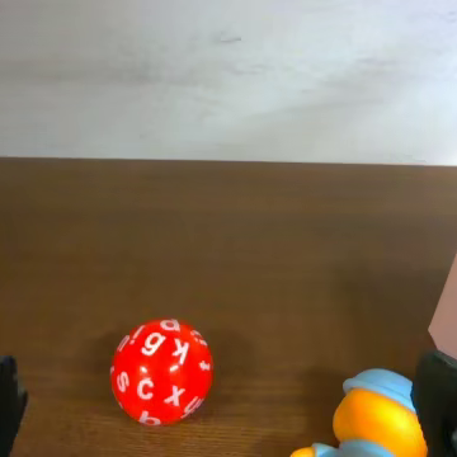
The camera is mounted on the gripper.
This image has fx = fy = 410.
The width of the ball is 0.061m.
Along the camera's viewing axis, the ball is 0.239m out.
